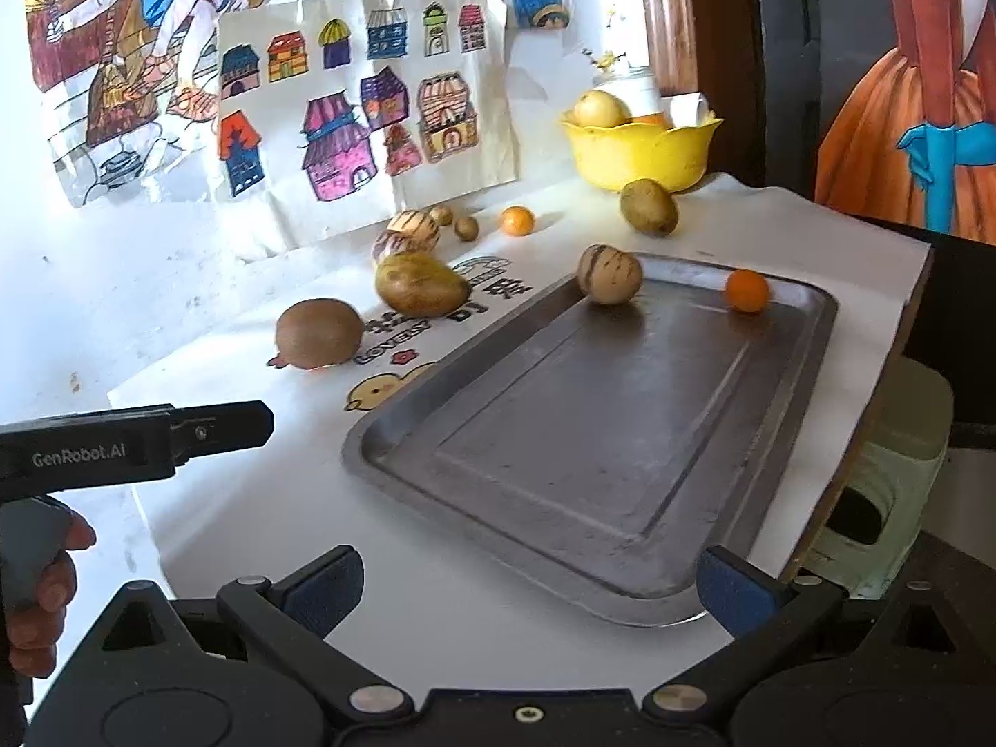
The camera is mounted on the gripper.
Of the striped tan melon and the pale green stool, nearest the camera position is the striped tan melon.
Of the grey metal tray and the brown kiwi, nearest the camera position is the grey metal tray.
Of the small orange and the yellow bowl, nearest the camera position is the small orange.
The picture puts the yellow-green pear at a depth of 352mm.
